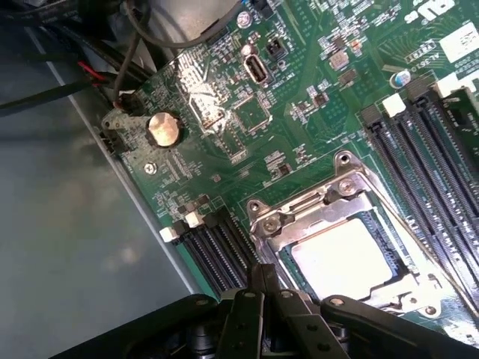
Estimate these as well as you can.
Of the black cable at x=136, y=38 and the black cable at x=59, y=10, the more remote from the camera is the black cable at x=136, y=38.
